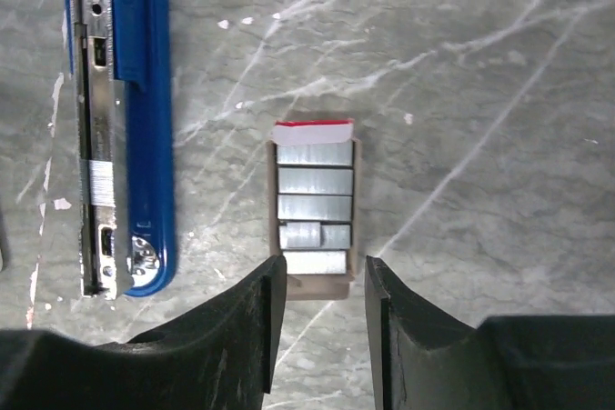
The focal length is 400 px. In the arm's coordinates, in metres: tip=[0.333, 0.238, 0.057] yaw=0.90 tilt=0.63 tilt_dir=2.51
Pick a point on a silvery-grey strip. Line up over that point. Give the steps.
Silvery-grey strip: at (299, 208)
Spot straight below the gripper: (331, 231)
Gap right in the picture ≈ -0.015 m
Gap up in the picture ≈ 0.012 m
Picture right, in the arm's axes = (cos(yaw), sin(yaw)) = (cos(0.90), sin(0.90)) = (0.622, 0.783)
Picture up, in the arm's axes = (-sin(yaw), cos(yaw)) = (-0.783, 0.622)
Move = gap right * picture right + gap up * picture up = -0.015 * (0.622, 0.783) + 0.012 * (-0.783, 0.622) = (-0.019, -0.004) m
Target = tip + move = (0.333, 0.238) + (-0.019, -0.004) = (0.314, 0.234) m
Length of the move = sqrt((-0.019)^2 + (-0.004)^2) = 0.019 m
Lined up to begin with (within 0.02 m)? 0.019 < 0.02, so yes
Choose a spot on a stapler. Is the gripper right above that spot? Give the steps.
Stapler: at (119, 27)
Spot straight below the gripper: (331, 231)
Gap right in the picture ≈ -0.079 m
Gap up in the picture ≈ 0.089 m
Picture right, in the arm's axes = (cos(yaw), sin(yaw)) = (cos(0.90), sin(0.90)) = (0.622, 0.783)
Picture up, in the arm's axes = (-sin(yaw), cos(yaw)) = (-0.783, 0.622)
Move = gap right * picture right + gap up * picture up = -0.079 * (0.622, 0.783) + 0.089 * (-0.783, 0.622) = (-0.119, -0.006) m
Target = tip + move = (0.333, 0.238) + (-0.119, -0.006) = (0.214, 0.232) m
Length of the move = sqrt((-0.119)^2 + (-0.006)^2) = 0.119 m
Lined up (within 0.02 m)? 0.119 >= 0.02, so no
